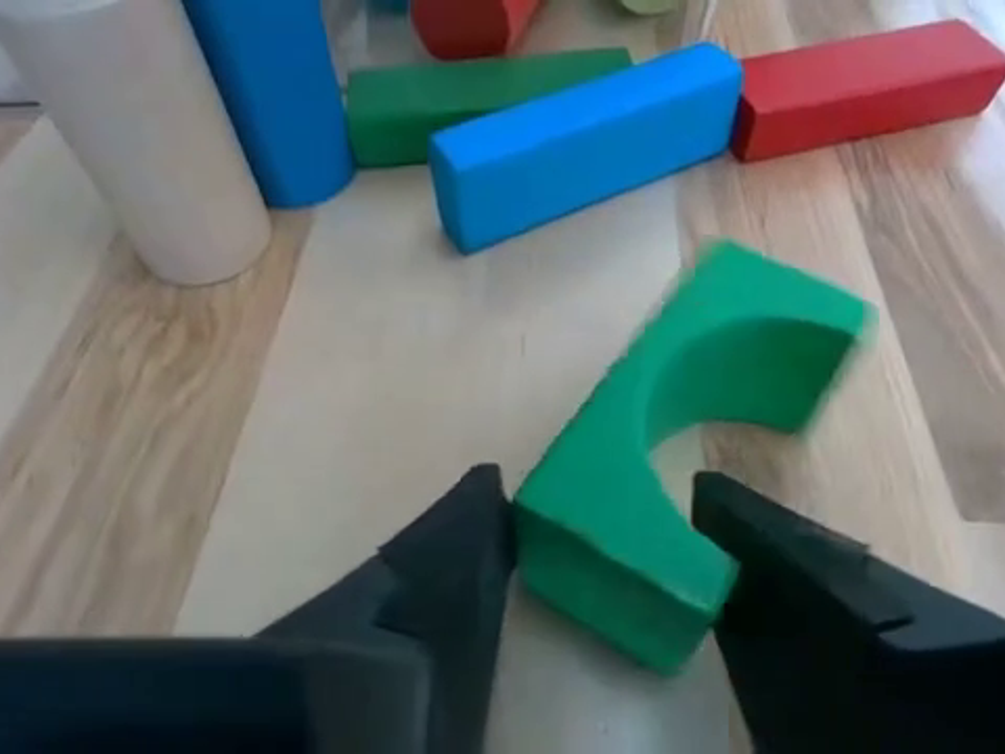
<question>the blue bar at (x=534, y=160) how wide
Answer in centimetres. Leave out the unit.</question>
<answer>2.5</answer>
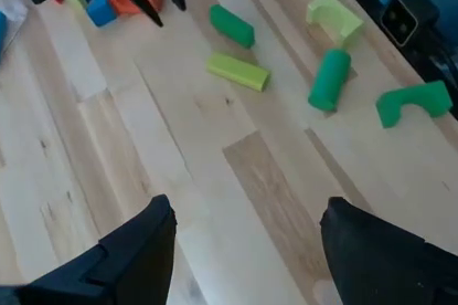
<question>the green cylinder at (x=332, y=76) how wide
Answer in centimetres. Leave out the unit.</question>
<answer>3.0</answer>
